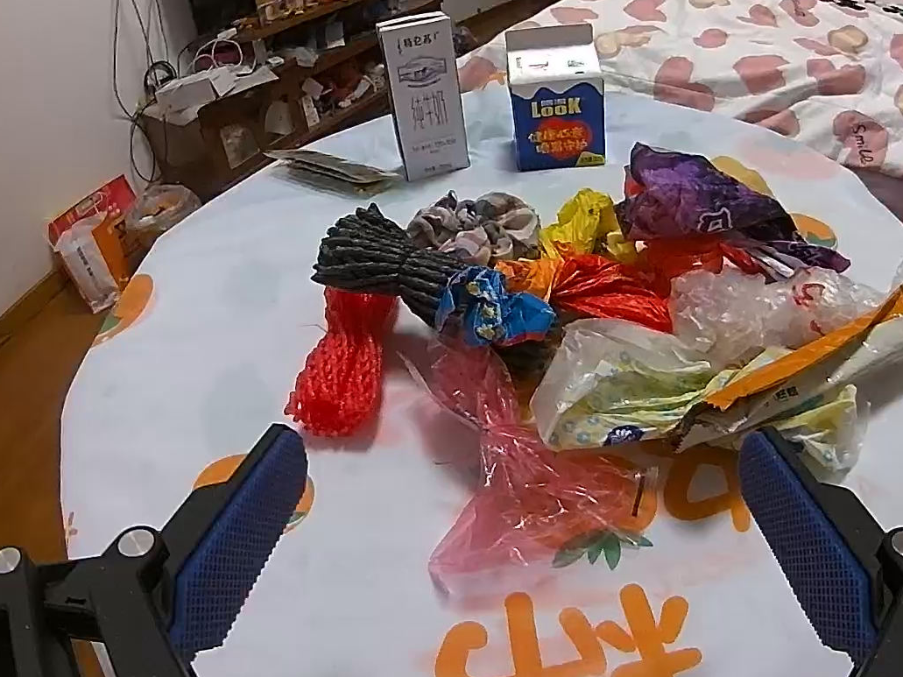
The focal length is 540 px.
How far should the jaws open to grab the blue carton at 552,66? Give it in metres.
~0.070 m

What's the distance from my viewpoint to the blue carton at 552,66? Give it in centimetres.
~39.1 cm

